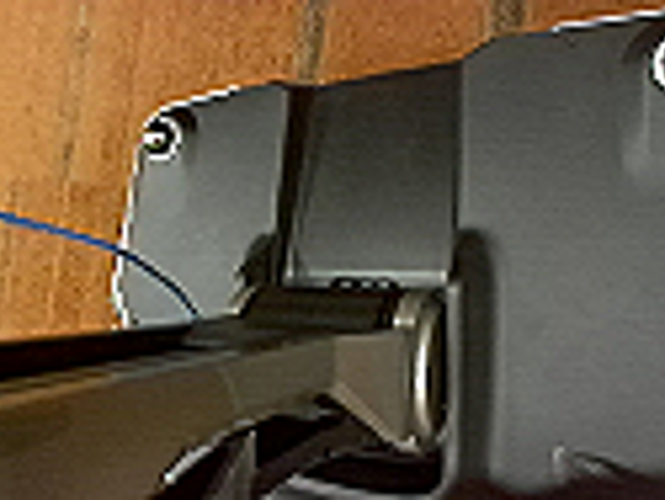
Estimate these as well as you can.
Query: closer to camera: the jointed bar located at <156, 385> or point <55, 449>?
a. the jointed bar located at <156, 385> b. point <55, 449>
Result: b. point <55, 449>
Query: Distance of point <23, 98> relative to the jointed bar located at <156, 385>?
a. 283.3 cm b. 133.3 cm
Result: b. 133.3 cm
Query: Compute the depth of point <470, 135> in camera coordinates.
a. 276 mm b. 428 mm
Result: b. 428 mm
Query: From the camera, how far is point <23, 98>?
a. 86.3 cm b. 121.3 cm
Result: b. 121.3 cm
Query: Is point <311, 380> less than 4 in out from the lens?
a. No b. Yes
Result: a. No
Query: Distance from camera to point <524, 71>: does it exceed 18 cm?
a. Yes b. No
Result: a. Yes
